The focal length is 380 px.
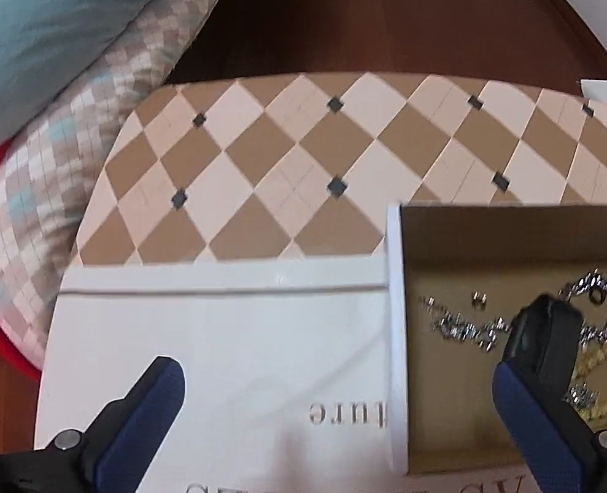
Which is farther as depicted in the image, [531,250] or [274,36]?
[274,36]

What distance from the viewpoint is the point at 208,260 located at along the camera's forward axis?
254mm

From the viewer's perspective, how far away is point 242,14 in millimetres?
1204

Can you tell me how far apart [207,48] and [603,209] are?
1269 mm

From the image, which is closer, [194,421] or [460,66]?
[194,421]

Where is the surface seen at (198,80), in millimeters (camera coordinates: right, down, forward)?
(-330, -507, 1051)

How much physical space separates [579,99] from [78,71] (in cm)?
54.1

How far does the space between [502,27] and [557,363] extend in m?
1.338

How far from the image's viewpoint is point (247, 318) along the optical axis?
9.14 inches

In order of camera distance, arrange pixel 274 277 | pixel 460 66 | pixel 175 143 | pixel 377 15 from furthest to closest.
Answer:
pixel 377 15
pixel 460 66
pixel 175 143
pixel 274 277

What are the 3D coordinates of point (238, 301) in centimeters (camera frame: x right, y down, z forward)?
(-4.2, 3.5, 23.8)

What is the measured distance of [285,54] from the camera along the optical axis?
1050mm

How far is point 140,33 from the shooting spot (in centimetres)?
41.4

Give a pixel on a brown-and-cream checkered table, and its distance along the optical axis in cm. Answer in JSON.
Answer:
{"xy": [302, 153], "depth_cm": 28.2}

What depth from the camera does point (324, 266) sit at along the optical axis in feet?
0.786

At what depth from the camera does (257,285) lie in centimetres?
24.1

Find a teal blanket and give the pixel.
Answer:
(26, 17)

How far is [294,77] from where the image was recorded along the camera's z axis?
0.322m

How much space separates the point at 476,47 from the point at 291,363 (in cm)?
117.2
